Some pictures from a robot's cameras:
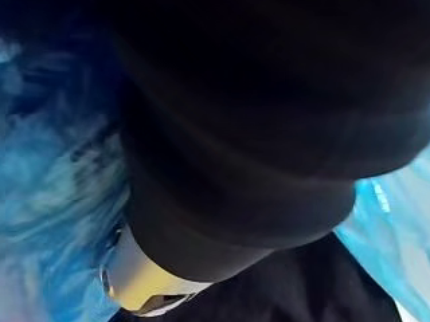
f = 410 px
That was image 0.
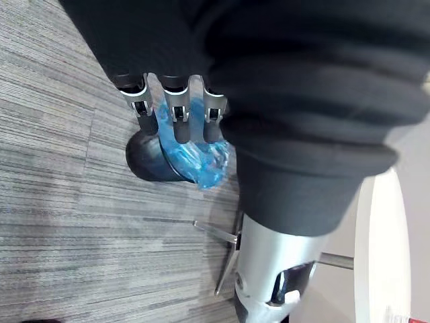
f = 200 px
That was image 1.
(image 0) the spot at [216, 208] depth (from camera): 7.9 centimeters
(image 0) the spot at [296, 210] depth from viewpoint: 7.7 centimeters
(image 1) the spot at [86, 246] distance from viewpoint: 53.1 centimeters
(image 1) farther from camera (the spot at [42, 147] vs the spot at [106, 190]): the spot at [106, 190]
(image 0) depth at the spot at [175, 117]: 6.7 centimeters
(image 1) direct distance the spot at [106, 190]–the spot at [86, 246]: 14.8 centimeters
